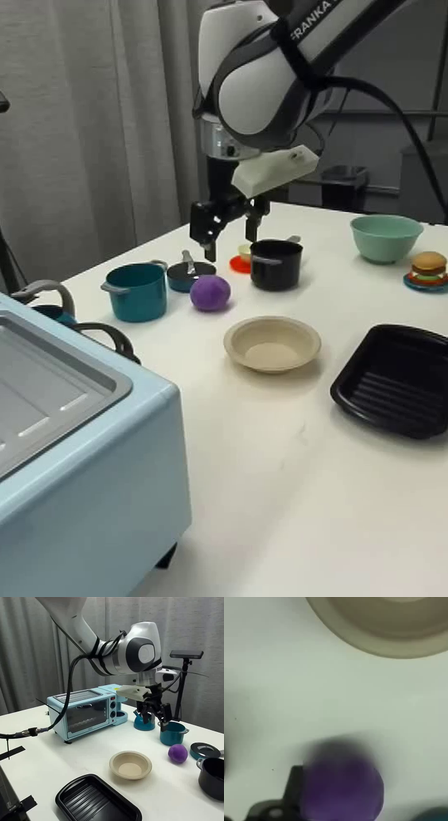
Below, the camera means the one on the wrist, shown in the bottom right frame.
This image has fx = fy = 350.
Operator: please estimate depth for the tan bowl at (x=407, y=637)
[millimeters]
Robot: 256 millimeters
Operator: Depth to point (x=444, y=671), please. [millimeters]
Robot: 303 millimeters
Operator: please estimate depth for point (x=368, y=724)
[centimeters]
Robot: 33.0 centimeters
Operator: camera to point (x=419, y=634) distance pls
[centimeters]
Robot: 25.5 centimeters
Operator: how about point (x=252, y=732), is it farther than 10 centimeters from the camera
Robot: yes
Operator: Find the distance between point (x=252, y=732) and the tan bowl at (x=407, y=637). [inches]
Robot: 6.9 inches
